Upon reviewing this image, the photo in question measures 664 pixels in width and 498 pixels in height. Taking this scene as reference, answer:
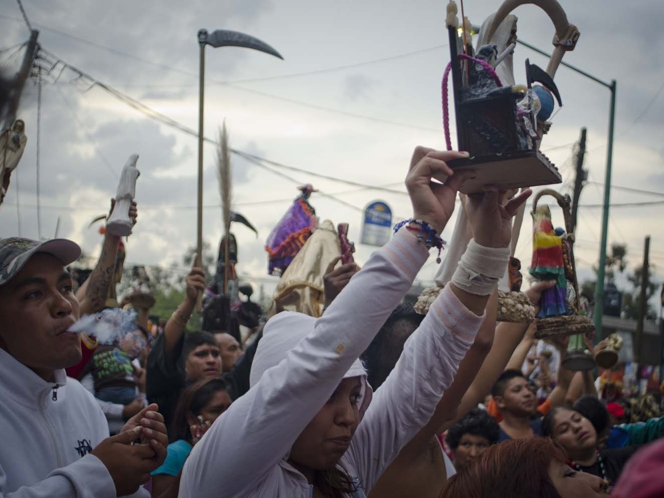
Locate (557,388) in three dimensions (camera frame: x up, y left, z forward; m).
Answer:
(-1.36, -2.21, 6.69)

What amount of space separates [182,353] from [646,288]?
74.6 ft

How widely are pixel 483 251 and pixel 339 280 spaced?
1.13m

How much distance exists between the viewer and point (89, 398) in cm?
256

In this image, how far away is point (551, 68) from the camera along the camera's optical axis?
282 centimetres

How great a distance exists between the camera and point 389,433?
2.33 m

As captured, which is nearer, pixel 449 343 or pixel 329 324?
pixel 329 324

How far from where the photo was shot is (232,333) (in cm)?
652

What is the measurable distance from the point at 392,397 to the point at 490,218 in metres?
0.70

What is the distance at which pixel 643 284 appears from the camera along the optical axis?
78.5ft

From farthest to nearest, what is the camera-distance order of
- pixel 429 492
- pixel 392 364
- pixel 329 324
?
pixel 392 364 > pixel 429 492 > pixel 329 324

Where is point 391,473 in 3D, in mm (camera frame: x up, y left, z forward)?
(-915, -243, 2788)

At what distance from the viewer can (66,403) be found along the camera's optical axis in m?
2.38

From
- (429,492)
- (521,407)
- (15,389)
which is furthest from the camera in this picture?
(521,407)

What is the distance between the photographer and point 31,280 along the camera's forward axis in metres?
2.32

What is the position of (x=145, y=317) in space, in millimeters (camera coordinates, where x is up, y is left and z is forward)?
(-831, 2269, 8339)

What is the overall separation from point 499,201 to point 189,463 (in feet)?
4.34

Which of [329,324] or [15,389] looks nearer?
[329,324]

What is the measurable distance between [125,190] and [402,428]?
2.43 metres

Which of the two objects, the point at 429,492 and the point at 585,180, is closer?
the point at 429,492

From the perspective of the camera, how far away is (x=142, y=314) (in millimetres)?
8277

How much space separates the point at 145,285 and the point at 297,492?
7.15 m

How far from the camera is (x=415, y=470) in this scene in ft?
9.17
